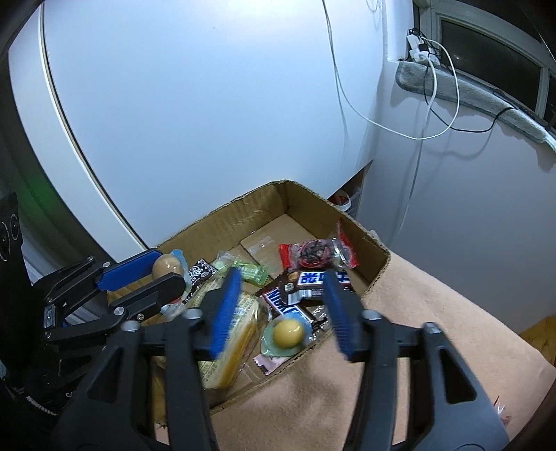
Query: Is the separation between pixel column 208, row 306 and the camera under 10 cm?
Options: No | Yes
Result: Yes
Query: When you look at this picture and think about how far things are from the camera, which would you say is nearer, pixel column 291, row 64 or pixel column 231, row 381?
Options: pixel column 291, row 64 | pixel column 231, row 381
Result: pixel column 231, row 381
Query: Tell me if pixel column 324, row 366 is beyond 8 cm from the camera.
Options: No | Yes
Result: Yes
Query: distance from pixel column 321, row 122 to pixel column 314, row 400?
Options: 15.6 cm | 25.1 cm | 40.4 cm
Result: 40.4 cm
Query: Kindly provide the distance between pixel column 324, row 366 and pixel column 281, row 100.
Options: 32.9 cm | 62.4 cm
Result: 32.9 cm
